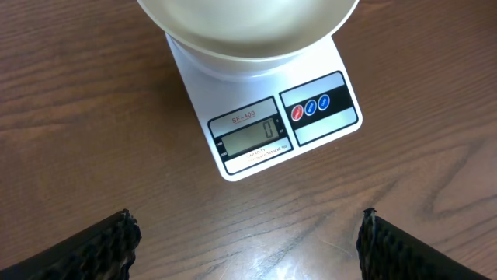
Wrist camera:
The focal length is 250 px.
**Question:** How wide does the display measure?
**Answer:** 1.9cm

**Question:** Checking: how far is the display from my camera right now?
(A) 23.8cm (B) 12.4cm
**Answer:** (A)

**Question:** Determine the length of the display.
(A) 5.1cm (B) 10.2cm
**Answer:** (A)

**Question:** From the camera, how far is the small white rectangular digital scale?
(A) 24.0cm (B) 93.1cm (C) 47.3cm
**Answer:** (A)

